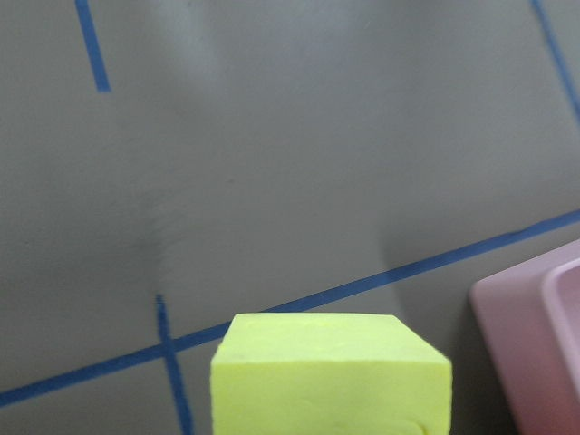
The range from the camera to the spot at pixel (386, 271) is 30 cm.
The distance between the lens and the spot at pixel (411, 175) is 32 cm.
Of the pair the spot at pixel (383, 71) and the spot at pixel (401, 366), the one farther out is the spot at pixel (383, 71).
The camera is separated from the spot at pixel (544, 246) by 32 cm.
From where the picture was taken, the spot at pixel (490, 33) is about 34 cm away.
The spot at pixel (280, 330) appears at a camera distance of 14 cm.
